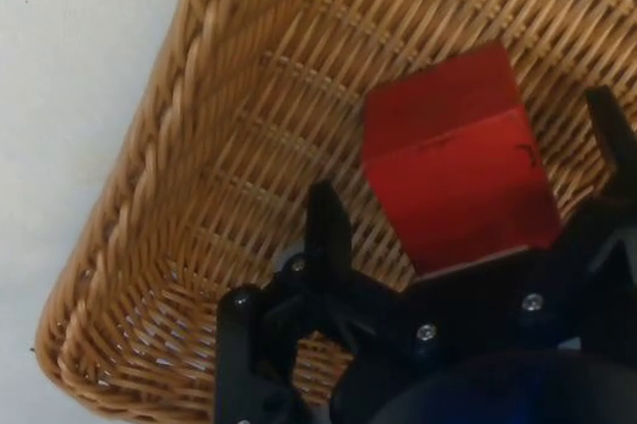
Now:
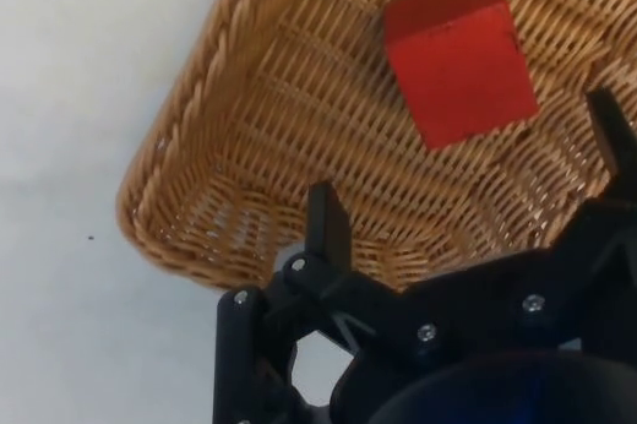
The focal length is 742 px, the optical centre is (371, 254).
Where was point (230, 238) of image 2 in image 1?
[187, 365]
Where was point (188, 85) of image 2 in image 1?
[110, 210]
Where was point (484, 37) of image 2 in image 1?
[491, 151]
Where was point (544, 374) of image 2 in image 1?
on the gripper
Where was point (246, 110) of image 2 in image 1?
[202, 215]
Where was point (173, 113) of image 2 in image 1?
[95, 241]
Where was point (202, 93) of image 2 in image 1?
[130, 219]
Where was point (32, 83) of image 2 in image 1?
out of view
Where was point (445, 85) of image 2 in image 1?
[441, 207]
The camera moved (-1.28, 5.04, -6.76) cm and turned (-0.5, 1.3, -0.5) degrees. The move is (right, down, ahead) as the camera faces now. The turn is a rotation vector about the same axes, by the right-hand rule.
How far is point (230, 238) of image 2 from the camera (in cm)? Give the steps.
In image 1: (187, 365)
Lens distortion: small
Corrected for the turn = (187, 365) rotated by (0.5, -1.3, 0.5) degrees = (168, 357)
Disparity in y = 357 - 238 = 119 px
Pixels from centre = 357 - 254 = 103 px
Depth = (focal length * move down - pixels from centre * move ahead) / disparity = (742 * 5.04 - 103 * (-6.76)) / 119 = (3739.68 - (-696.28)) / 119 = 4435.96 / 119 = 37.3 cm
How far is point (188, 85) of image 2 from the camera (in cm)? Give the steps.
In image 1: (110, 210)
Lens distortion: small
Corrected for the turn = (110, 210) rotated by (0.5, -1.3, 0.5) degrees = (91, 201)
Disparity in y = 201 - 85 = 116 px
Pixels from centre = 201 - 254 = -53 px
Depth = (focal length * move down - pixels from centre * move ahead) / disparity = (742 * 5.04 - (-53) * (-6.76)) / 116 = (3739.68 - 358.28) / 116 = 3381.4 / 116 = 29.2 cm
